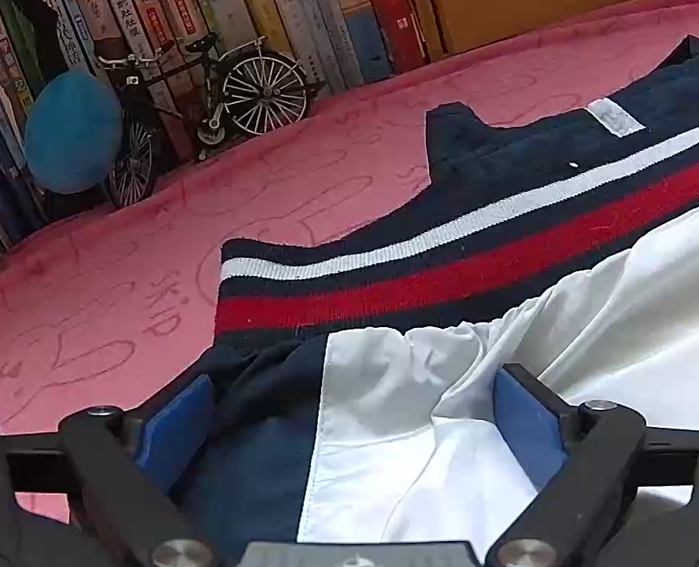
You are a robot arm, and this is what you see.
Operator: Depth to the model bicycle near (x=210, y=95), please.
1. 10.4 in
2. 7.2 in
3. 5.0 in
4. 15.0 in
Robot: 4
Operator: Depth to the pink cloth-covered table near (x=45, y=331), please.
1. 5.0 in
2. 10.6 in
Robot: 2
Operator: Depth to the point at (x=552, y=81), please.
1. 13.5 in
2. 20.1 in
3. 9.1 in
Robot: 1
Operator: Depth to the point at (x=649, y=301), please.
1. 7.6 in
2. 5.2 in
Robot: 2
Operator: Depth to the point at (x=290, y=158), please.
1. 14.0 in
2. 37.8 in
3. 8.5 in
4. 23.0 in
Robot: 1
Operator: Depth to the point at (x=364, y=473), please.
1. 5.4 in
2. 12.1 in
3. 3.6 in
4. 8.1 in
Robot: 1
